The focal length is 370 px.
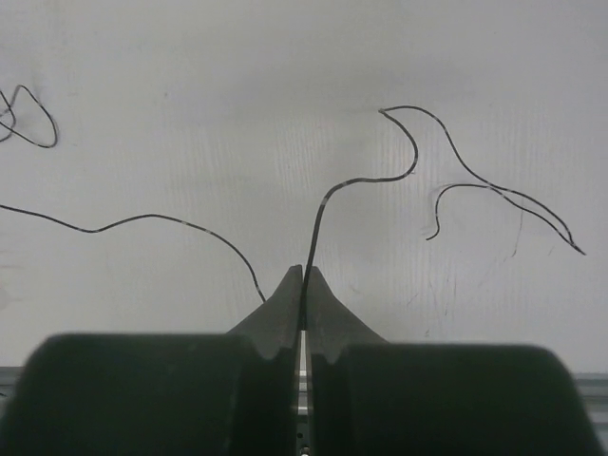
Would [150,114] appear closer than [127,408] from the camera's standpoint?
No

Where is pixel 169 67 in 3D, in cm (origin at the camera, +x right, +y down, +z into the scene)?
(-11.1, -13.5, 30.1)

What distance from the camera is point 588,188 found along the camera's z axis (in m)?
0.282

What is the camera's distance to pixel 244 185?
0.317 meters

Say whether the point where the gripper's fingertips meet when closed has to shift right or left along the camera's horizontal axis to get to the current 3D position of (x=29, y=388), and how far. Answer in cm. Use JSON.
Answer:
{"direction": "left", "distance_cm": 2.2}

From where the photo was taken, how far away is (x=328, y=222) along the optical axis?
0.315 meters

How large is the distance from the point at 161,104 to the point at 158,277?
0.514ft

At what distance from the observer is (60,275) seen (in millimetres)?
361

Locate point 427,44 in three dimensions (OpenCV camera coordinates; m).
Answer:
(0.091, -0.140, 0.273)

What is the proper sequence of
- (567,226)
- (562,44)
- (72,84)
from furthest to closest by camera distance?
(72,84) → (567,226) → (562,44)

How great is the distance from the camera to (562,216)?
28.9 centimetres

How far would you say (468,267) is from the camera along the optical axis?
1.015 ft

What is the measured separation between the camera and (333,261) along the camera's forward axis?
1.060 ft

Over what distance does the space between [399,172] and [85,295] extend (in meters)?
0.319

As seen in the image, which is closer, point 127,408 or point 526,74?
point 127,408

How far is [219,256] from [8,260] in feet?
0.722

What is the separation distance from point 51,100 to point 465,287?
1.288 ft

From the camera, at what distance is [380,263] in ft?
1.044

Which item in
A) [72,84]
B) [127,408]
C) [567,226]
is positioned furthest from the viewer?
[72,84]

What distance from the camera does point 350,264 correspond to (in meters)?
0.322

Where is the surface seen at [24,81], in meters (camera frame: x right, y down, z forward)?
(-0.245, -0.132, 0.320)

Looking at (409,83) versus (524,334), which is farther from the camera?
(524,334)

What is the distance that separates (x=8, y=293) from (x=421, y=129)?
0.427 m

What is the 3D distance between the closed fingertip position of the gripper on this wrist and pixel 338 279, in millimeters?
182

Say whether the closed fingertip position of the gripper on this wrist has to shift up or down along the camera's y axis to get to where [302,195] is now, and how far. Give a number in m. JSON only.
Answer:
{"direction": "up", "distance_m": 0.049}

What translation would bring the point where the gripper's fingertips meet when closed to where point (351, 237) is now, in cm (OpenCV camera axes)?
(4.0, -1.4, 16.6)

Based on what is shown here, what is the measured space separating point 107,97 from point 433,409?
1.180 feet
